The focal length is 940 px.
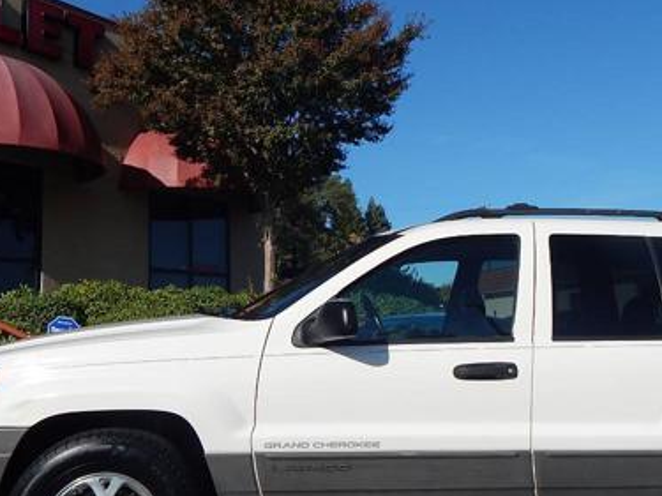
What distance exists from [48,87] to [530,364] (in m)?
9.43

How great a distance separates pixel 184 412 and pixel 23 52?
10325mm

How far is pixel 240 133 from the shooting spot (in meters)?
12.5

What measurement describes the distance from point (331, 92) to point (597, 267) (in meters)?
8.28

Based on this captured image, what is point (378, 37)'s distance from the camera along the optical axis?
12.8 metres

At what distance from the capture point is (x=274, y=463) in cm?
437

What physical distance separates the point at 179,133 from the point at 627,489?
9743 millimetres

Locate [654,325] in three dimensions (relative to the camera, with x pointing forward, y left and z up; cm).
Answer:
(458, -160, -39)

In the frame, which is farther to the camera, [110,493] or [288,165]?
[288,165]

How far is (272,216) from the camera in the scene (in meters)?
14.1

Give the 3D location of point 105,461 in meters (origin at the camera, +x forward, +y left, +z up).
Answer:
(4.38, 1.01, -0.96)

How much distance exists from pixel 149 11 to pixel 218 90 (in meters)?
1.53

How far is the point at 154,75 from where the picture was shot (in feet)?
42.1

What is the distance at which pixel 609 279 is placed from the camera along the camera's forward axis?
184 inches

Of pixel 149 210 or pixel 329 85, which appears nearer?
pixel 329 85

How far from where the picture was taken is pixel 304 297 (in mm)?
4575

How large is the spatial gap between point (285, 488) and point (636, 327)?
1.86m

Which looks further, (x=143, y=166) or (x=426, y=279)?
(x=143, y=166)

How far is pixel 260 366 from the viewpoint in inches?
174

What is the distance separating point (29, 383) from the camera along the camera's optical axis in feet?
14.5

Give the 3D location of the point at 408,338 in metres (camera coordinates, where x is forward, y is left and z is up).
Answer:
(4.50, -0.37, -0.43)

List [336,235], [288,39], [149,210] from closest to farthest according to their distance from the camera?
[288,39], [149,210], [336,235]

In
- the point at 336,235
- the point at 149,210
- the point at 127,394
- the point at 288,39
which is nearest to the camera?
the point at 127,394
